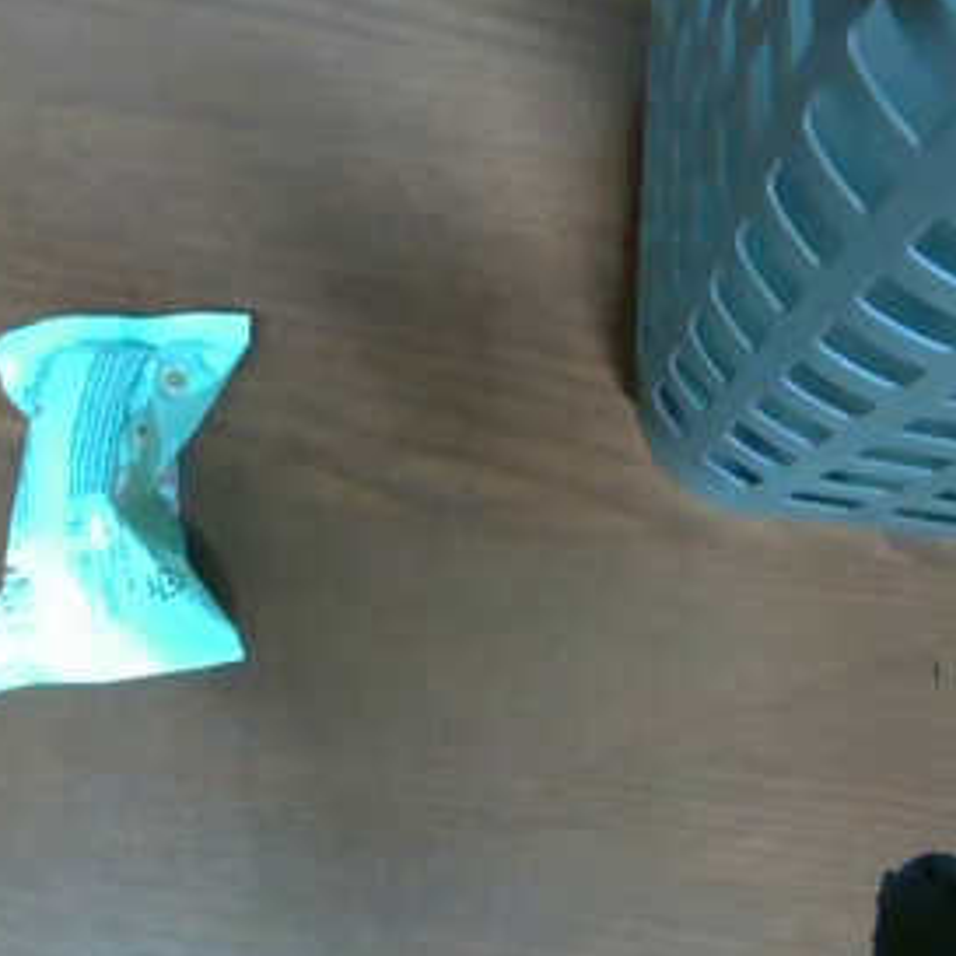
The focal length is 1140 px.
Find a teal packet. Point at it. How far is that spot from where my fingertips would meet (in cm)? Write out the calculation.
Where the fingertips would meet: pixel (311, 911), depth: about 9.5 cm
Teal packet: pixel (99, 614), depth: about 32.5 cm
Ahead = object depth - fingertip depth = 32.5 - 9.5 = 23.0 cm
Right of the fingertips: about -6.3 cm
Down from the fingertips: about -0.4 cm
Total distance = sqrt(ahead^2 + right^2 + down^2) = sqrt(23.0^2 + (-6.3)^2 + (-0.4)^2) = 23.9 cm
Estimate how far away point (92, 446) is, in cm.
33.0
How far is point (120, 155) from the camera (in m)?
0.419
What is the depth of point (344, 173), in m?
0.422
